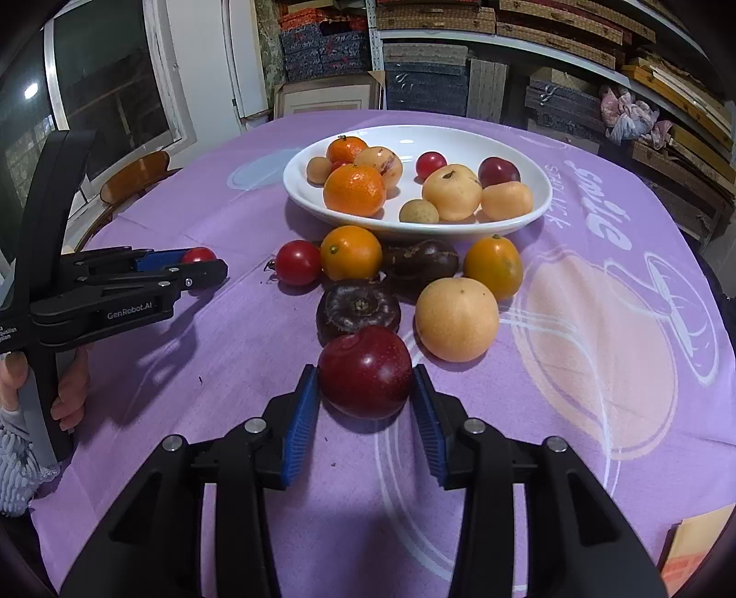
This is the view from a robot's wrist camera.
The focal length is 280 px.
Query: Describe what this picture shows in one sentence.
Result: Two black grippers are working at a table with a purple cloth, one holding a dark red round fruit and the other a small red one, with more fruit on the table and in a white dish.
Query: What's the z-distance of the spot at 571,152 from the camera? Give it in cm.
Result: About 38.4 cm.
Query: nearer the camera? the white oval dish at 459,140 or the dark red plum at 366,372
Result: The dark red plum.
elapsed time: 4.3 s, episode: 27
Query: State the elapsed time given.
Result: 4.3 s
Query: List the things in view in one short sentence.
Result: There are two black grippers, assorted fruit, a white dish, a purple tablecloth, a wooden chair, a window and shelves of stacked boxes.
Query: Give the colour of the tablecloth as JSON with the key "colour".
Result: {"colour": "purple"}
Query: Next, the distance between the red tomato at 297,262 and the white oval dish at 459,140. Give it in cm.
Result: About 27.7 cm.
